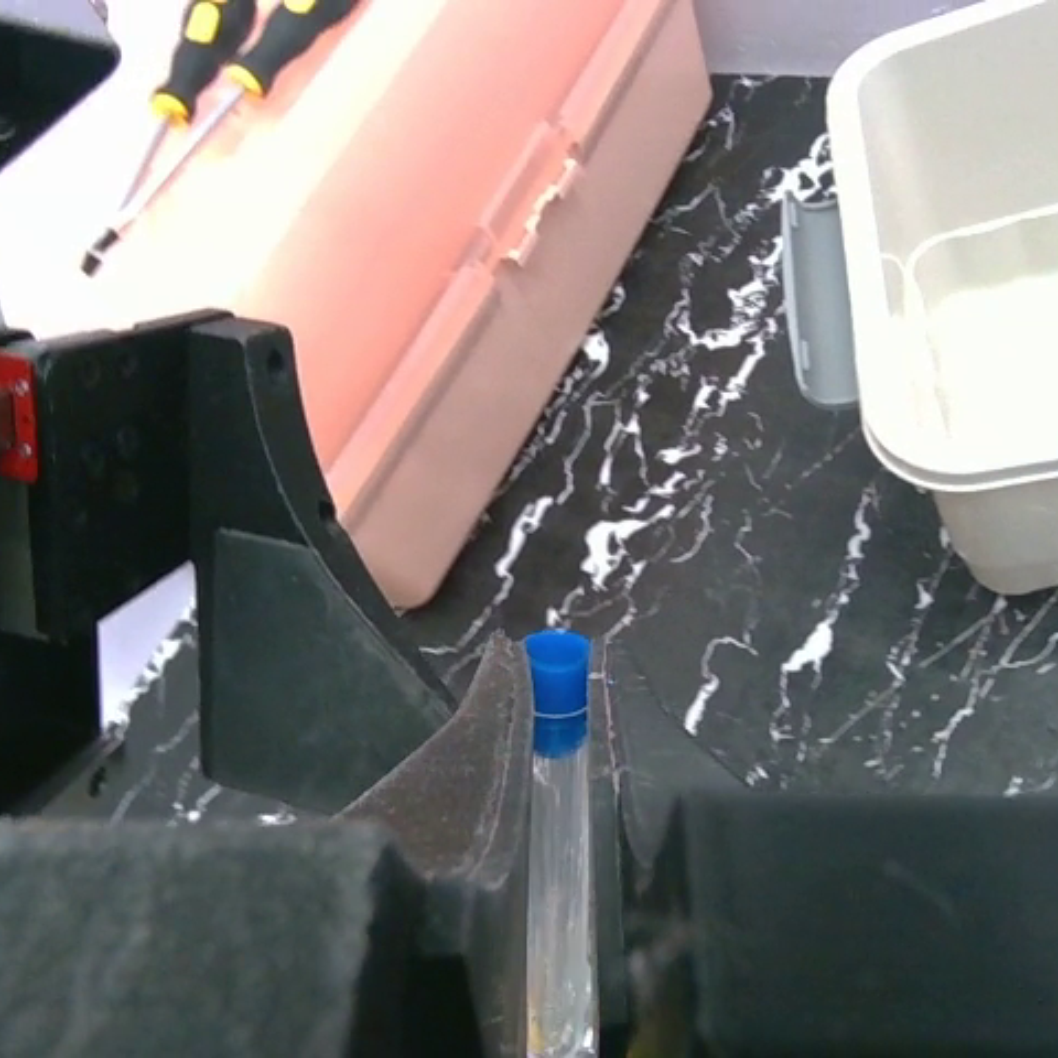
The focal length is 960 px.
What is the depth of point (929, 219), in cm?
44.3
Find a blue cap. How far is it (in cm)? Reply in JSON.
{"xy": [556, 649], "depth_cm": 13.4}
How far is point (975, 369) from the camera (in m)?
0.456
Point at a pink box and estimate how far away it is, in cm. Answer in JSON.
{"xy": [406, 214], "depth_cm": 44.0}
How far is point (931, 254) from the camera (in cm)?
45.4
